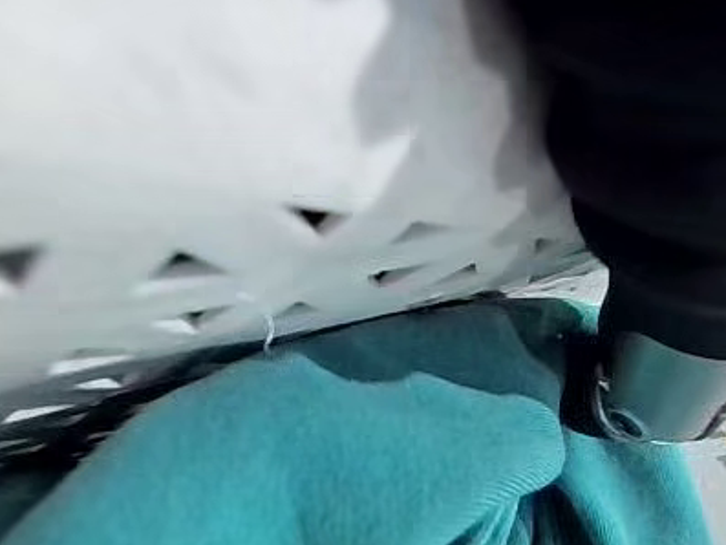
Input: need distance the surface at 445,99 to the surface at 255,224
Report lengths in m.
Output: About 0.022m.
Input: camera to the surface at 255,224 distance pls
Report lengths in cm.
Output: About 5.0cm.
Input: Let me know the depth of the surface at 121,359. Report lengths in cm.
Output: About 7.5cm.
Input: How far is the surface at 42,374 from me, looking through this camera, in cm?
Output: About 7.1cm.
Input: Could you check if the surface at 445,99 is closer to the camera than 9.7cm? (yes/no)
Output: Yes.
